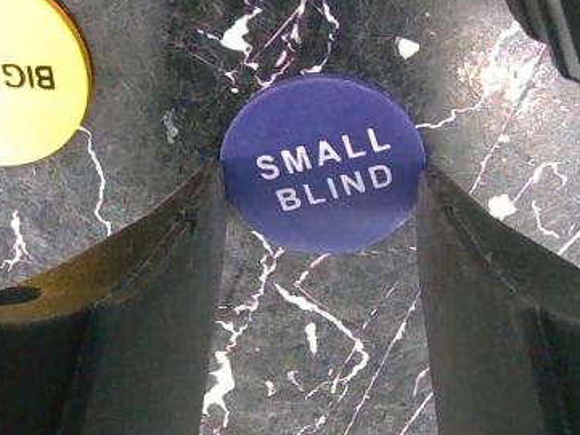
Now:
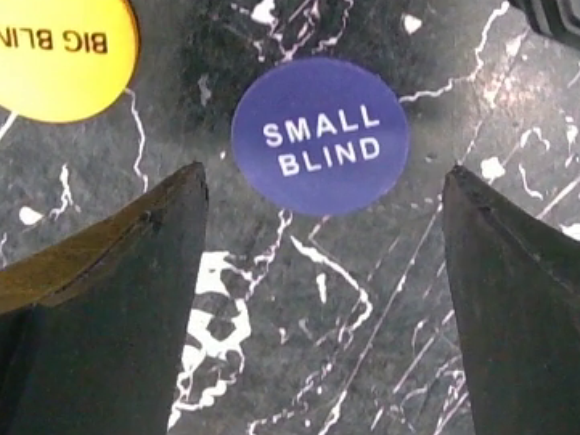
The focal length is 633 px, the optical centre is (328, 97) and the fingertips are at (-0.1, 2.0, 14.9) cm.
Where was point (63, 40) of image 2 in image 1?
[3, 75]
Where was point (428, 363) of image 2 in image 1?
[431, 413]
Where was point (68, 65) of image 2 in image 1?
[10, 102]
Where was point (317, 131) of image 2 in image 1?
[318, 160]
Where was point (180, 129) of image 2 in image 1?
[145, 170]
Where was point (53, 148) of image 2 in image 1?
[1, 193]
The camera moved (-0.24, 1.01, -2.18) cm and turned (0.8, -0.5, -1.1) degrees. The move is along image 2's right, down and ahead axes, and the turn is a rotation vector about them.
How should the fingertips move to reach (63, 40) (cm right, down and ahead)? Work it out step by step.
Same point in image 1: (3, 75)
Lens distortion: small
Corrected for the turn = (3, 75) rotated by (-0.8, 0.5, 1.1) degrees = (10, 78)
Disparity in x = 10 − 63 = -53 px
Pixels from centre = 10 − 328 = -318 px
Depth = (focal length × move right − pixels from centre × move ahead) ÷ disparity = (633 × (-0.24) − (-318) × (-2.18)) ÷ (-53) = (-151.92 − 693.24) ÷ (-53) = -845.16 ÷ (-53) = 15.9 cm
Right of the camera = (x − centre x) × depth ÷ focal length = (63 − 328) × 15.9 ÷ 633 = -6.7 cm
Down from the camera = (y − centre y) × depth ÷ focal length = (40 − 97) × 15.9 ÷ 633 = -1.4 cm
Offset = (right, down, depth) − fingertips = (-6.7, -1.4, 15.9) − (-0.1, 2.0, 14.9) = (-6.6, -3.4, 1.0) cm
Is that point where the fingertips would close? no
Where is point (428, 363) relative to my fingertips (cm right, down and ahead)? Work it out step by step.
Same point in image 1: (431, 413)
Lens distortion: small
Corrected for the turn = (431, 413) rotated by (-0.8, 0.5, 1.1) degrees = (431, 427)
Disparity in y = 427 − 363 = 64 px
Pixels from centre = 427 − 97 = 330 px
Depth = (focal length × move down − pixels from centre × move ahead) ÷ disparity = (633 × 1.01 − 330 × (-2.18)) ÷ 64 = (639.33 − (-719.4)) ÷ 64 = 1358.73 ÷ 64 = 21.2 cm
Right of the camera = (x − centre x) × depth ÷ focal length = (428 − 328) × 21.2 ÷ 633 = 3.3 cm
Down from the camera = (y − centre y) × depth ÷ focal length = (363 − 97) × 21.2 ÷ 633 = 8.9 cm
Offset = (right, down, depth) − fingertips = (3.3, 8.9, 21.2) − (-0.1, 2.0, 14.9) = (3.4, 6.9, 6.3) cm
Is that point where the fingertips would close? no
